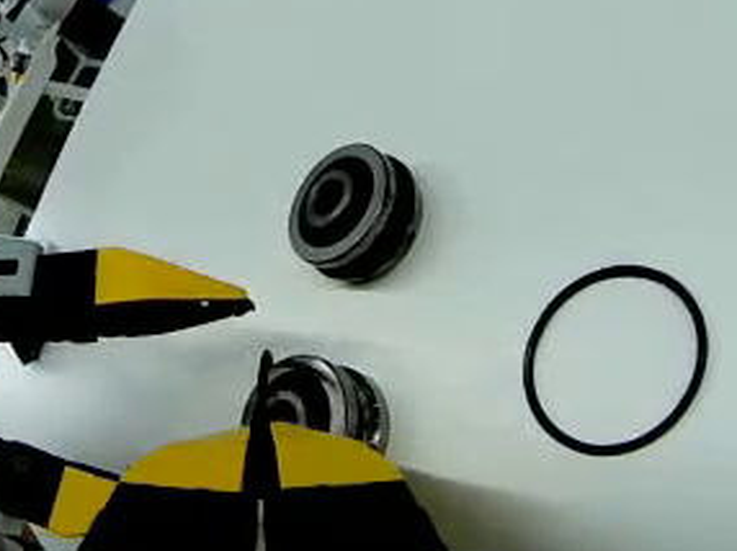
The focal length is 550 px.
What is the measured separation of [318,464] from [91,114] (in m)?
0.563

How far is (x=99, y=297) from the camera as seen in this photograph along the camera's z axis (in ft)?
0.480

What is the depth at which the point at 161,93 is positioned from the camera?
38.2 centimetres

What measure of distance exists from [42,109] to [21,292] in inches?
80.40

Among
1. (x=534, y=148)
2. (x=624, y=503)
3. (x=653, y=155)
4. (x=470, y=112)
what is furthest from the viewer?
(x=470, y=112)

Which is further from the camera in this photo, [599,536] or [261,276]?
[261,276]

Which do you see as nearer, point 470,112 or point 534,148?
point 534,148

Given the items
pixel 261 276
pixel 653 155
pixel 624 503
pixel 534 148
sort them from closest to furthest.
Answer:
1. pixel 624 503
2. pixel 653 155
3. pixel 534 148
4. pixel 261 276

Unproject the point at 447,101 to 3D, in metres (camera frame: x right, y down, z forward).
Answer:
(0.028, -0.057, 0.177)

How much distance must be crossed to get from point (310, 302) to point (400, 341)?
0.043 m

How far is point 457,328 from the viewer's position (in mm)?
146

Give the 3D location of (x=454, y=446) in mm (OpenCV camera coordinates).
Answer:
(23, 44, 133)

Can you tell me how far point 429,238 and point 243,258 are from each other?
0.303 ft

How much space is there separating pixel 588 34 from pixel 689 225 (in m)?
0.070

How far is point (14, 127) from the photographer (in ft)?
5.312

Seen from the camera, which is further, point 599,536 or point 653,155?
point 653,155

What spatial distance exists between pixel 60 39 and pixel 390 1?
200.4 centimetres

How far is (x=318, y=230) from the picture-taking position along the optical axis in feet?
0.540

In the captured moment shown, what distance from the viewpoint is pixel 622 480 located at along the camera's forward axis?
103mm

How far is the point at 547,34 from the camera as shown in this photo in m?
0.156

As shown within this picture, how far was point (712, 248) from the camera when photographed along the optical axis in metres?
0.106

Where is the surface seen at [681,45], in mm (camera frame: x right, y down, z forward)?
(89, -56, 122)

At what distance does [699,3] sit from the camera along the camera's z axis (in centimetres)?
12.0
